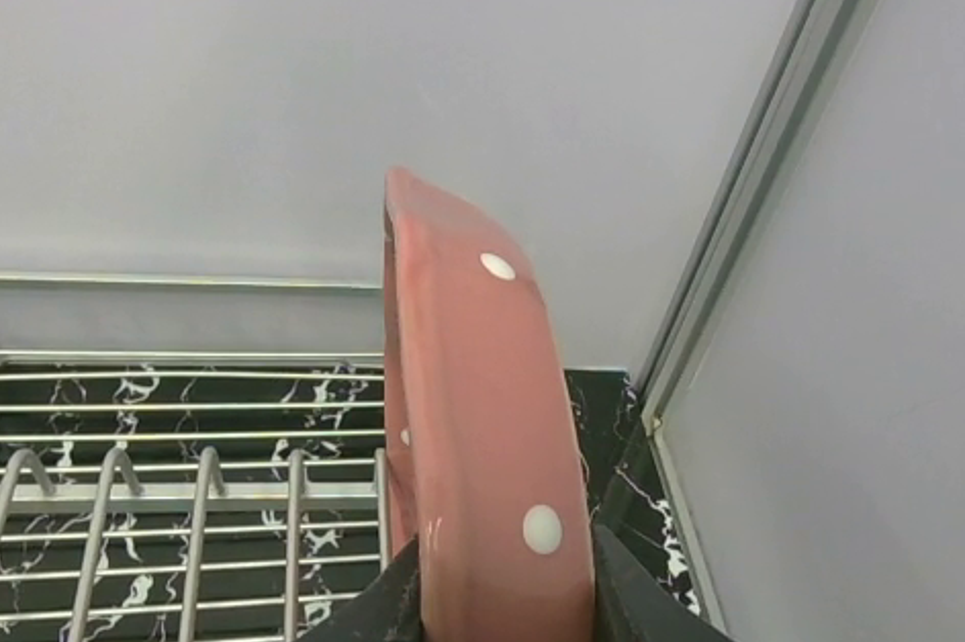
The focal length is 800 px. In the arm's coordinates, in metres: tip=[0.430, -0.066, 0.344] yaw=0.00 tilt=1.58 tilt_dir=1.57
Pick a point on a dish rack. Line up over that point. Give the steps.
Dish rack: pixel (80, 512)
Going straight down, the gripper lands at: (513, 544)
Error right in the image ≈ -0.226 m
Error up in the image ≈ 0.211 m
Image right, in the arm's axes = (cos(yaw), sin(yaw)) = (cos(0.00), sin(0.00)) = (1.000, 0.000)
Image up, in the arm's axes = (-sin(yaw), cos(yaw)) = (0.000, 1.000)
Move = error right × image right + error up × image up = -0.226 × (1.000, 0.000) + 0.211 × (0.000, 1.000) = (-0.226, 0.211) m
New position = tip + move = (0.430, -0.066) + (-0.226, 0.211) = (0.204, 0.145) m
Distance to move = √((-0.226)² + 0.211²) = 0.309 m
Lined up before the move (within 0.02 m)? 0.309 ≥ 0.02, so no
